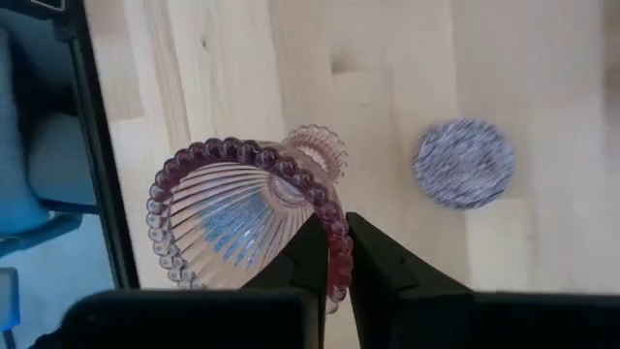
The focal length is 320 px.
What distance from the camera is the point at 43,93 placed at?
1.082 ft

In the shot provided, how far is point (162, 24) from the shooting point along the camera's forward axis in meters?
0.277

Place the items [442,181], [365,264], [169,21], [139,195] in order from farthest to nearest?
1. [139,195]
2. [169,21]
3. [442,181]
4. [365,264]

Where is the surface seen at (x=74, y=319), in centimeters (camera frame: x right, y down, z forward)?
(-2.6, 1.6, 3.4)

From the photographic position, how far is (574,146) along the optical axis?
218mm

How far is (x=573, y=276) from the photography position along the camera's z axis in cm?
22.7

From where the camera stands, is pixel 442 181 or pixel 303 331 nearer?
pixel 303 331

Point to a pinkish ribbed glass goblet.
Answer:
(242, 218)

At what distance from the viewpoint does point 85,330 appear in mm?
34

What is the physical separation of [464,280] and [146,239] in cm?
29.0

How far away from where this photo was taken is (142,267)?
0.312 metres

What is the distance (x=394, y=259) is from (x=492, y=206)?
202 millimetres

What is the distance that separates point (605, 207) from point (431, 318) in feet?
0.847

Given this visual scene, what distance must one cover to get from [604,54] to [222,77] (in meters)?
0.280

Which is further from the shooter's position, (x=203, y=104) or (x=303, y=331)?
(x=203, y=104)

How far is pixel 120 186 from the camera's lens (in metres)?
0.308

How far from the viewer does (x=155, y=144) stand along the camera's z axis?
0.961 ft

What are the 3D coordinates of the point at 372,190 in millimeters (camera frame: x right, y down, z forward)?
(51, 13, 252)
